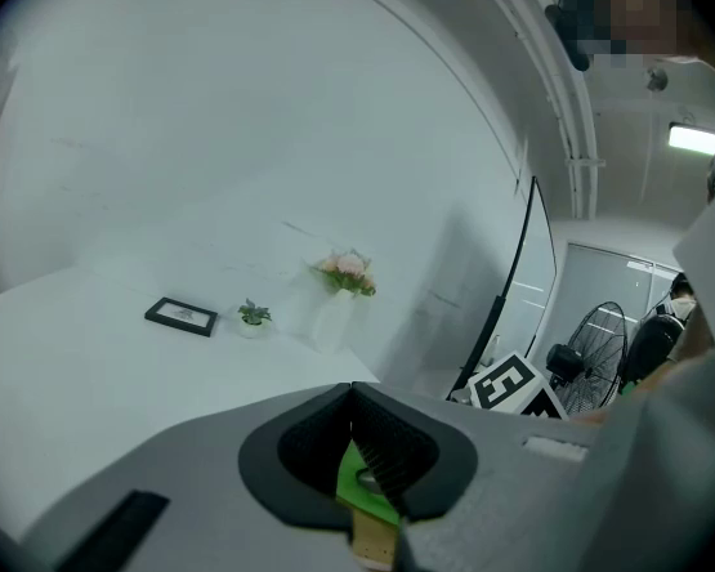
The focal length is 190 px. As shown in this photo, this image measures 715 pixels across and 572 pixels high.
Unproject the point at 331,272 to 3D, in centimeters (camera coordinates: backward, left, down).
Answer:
(-54.9, 7.4, -3.9)

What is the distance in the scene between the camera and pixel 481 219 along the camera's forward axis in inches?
39.25

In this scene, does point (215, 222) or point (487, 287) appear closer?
point (215, 222)

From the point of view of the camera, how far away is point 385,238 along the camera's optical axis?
69.0 centimetres

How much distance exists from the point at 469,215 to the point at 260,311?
106.3cm

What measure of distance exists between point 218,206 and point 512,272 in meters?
1.018

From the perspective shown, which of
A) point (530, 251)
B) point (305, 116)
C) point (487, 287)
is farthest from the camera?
point (487, 287)

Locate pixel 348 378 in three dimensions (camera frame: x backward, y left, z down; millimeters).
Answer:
(-497, 24, 249)

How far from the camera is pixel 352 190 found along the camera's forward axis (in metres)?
0.578

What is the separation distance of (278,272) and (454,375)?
1446 millimetres

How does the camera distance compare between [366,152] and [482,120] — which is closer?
[366,152]

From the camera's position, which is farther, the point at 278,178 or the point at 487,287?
the point at 487,287

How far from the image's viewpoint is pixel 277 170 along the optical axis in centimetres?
45.6

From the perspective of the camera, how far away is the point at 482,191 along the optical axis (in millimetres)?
948

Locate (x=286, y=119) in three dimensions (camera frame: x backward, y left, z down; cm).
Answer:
(-42.1, 19.7, -46.6)

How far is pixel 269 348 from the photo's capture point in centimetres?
46.5

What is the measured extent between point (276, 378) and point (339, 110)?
762 mm

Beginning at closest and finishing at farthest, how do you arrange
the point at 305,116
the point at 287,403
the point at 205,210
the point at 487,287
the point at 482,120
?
the point at 287,403 < the point at 205,210 < the point at 305,116 < the point at 482,120 < the point at 487,287

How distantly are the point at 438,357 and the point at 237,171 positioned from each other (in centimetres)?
130.0

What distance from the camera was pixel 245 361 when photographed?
36.8cm

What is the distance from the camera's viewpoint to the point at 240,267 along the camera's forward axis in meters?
0.477

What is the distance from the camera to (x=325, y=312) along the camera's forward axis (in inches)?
22.86

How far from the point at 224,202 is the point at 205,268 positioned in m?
0.178
